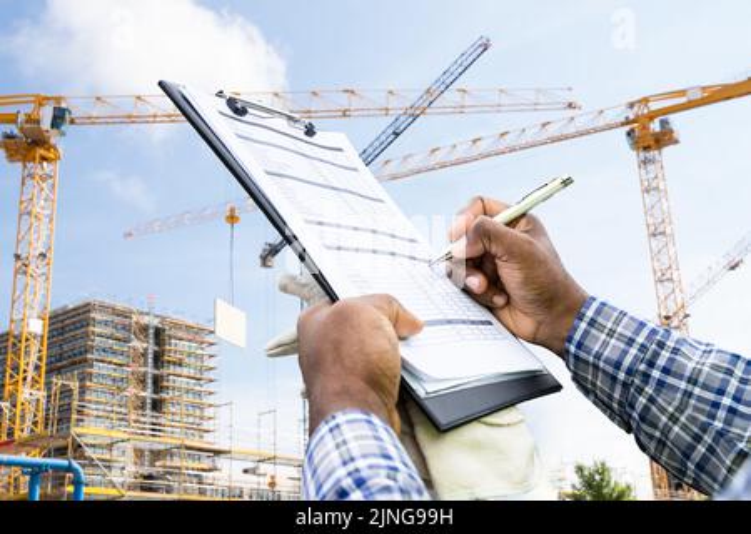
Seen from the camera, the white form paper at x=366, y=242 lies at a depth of 808 millimetres.
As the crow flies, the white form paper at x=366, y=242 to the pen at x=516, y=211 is 126 millimetres.
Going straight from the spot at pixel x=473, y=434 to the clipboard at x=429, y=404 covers 33 millimetres.
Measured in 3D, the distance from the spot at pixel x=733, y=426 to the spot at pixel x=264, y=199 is 355 millimetres.
